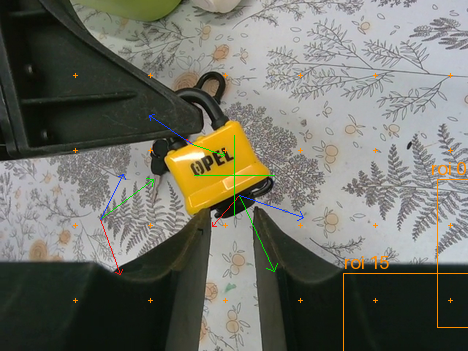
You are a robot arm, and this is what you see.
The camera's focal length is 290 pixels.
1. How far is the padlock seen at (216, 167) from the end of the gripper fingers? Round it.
3 cm
